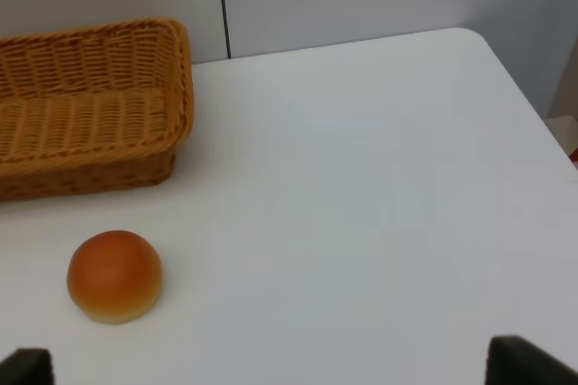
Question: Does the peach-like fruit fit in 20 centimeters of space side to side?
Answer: yes

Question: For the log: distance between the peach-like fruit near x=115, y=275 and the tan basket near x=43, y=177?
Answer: Roughly 13.5 centimeters in a straight line.

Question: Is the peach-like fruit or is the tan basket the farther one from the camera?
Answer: Looks like the tan basket.

